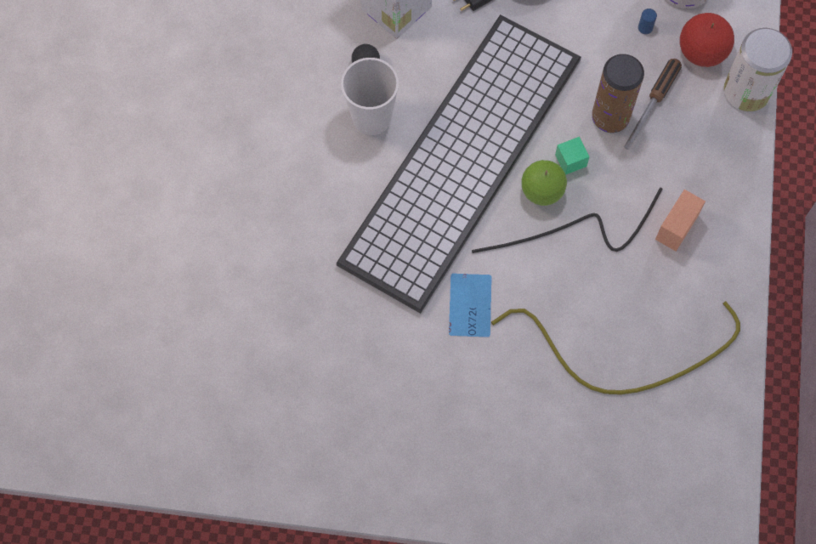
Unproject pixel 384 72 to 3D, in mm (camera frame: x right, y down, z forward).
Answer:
(-31, -265, 1889)

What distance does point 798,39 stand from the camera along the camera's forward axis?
303.2cm

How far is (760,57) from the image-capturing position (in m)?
1.850

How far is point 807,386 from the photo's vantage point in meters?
2.717

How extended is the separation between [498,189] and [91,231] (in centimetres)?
54.8

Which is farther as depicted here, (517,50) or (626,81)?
(517,50)

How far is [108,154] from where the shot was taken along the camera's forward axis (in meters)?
1.941

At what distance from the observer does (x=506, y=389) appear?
182.6 cm

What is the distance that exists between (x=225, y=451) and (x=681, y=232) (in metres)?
0.650

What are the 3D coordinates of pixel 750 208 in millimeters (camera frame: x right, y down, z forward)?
(459, -85, 1909)

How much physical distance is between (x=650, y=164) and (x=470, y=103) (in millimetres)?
259

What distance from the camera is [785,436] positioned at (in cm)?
273.9

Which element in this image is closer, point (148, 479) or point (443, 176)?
point (148, 479)

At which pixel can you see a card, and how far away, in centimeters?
[470, 305], 186.4 centimeters

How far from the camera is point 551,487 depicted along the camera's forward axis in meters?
1.783

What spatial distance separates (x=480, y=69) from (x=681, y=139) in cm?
29.1

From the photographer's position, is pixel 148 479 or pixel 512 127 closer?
pixel 148 479

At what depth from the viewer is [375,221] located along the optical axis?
1887mm
